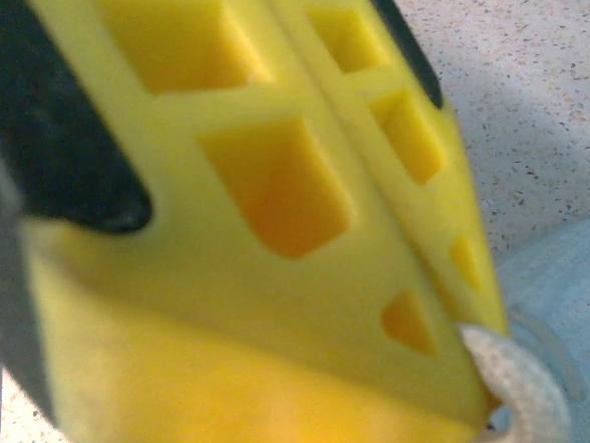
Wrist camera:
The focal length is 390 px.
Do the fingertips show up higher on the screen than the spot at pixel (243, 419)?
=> Yes.
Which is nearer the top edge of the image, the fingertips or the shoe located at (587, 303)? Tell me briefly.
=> The shoe located at (587, 303) is nearer the top of the image than the fingertips.
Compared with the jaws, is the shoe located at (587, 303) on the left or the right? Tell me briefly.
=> From what I can see, right.
